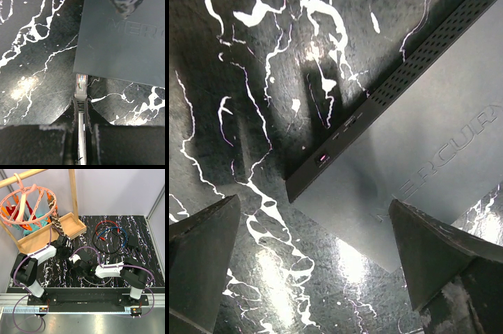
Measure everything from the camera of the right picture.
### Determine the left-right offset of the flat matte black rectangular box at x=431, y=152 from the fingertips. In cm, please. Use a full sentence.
The lateral offset of the flat matte black rectangular box at x=431, y=152 from the gripper fingertips is 6.5 cm right.

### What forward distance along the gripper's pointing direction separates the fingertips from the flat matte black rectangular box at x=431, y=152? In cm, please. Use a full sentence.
The remaining forward travel before the fingers are even with the flat matte black rectangular box at x=431, y=152 is 2.5 cm.

